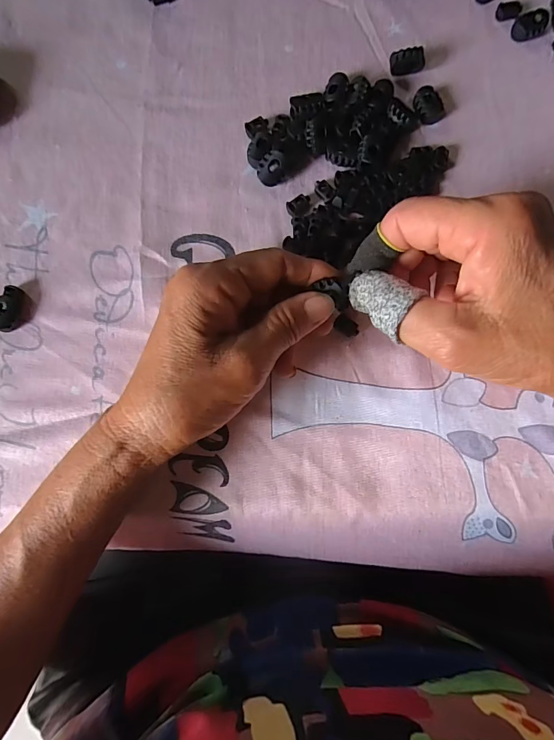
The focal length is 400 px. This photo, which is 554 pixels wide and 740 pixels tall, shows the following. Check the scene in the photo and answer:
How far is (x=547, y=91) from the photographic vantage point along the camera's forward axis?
260 millimetres

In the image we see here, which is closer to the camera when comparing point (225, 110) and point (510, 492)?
point (510, 492)

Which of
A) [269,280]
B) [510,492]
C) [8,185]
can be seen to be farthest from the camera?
[8,185]

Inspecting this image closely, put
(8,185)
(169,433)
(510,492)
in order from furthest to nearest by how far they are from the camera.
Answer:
(8,185) > (510,492) > (169,433)

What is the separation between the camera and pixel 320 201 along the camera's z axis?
0.834ft

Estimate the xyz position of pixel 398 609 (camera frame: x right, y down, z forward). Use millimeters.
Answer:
(76, 149, 257)

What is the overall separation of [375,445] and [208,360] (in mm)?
117

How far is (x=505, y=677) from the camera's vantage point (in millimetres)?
214

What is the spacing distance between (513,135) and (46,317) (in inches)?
12.84

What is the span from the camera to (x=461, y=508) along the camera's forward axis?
23.5cm

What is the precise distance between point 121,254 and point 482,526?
0.904 ft

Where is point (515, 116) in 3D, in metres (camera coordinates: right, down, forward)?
(0.159, -0.169, 0.260)

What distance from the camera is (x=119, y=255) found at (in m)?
0.255

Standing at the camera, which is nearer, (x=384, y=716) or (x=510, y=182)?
(x=384, y=716)

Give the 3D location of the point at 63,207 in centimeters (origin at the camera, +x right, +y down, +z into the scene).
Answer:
(-14.1, -10.7, 26.0)

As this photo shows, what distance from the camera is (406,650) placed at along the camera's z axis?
0.231 meters

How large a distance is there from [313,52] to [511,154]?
151mm

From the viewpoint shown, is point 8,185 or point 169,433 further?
point 8,185

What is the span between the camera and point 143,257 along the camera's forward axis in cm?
25.3

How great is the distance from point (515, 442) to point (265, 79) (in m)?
0.285

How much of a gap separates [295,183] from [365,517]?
21.3cm

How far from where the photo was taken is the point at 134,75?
270mm

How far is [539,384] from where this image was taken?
172 mm
